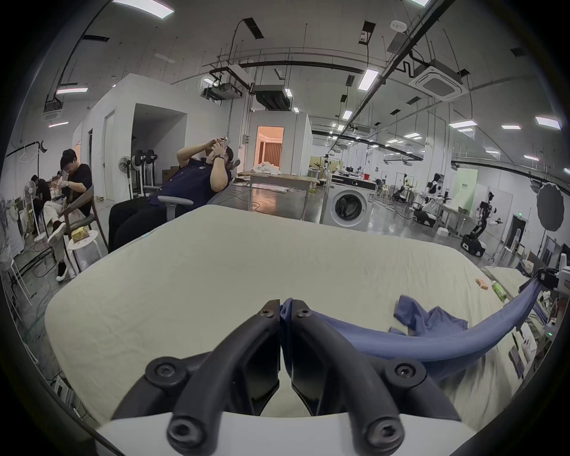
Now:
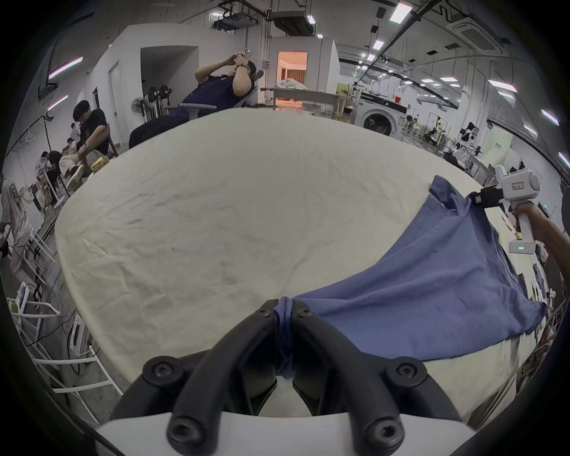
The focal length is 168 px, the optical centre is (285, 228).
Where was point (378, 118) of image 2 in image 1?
[349, 197]
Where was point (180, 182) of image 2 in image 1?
[164, 345]
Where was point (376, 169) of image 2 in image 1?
[340, 311]
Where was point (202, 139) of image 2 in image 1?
[177, 269]
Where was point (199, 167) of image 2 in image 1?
[177, 326]
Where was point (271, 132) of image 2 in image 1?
[242, 264]
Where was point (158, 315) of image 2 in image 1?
out of view
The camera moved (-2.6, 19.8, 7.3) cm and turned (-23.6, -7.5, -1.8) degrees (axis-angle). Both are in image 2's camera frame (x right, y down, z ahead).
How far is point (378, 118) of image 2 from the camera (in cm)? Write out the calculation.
Same point in image 1: (349, 197)
Lens distortion: too large to triangulate
Depth by eye ~ 155.0 cm
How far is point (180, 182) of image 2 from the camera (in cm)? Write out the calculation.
Same point in image 1: (164, 345)
Lens distortion: too large to triangulate
Depth by eye ~ 26.0 cm
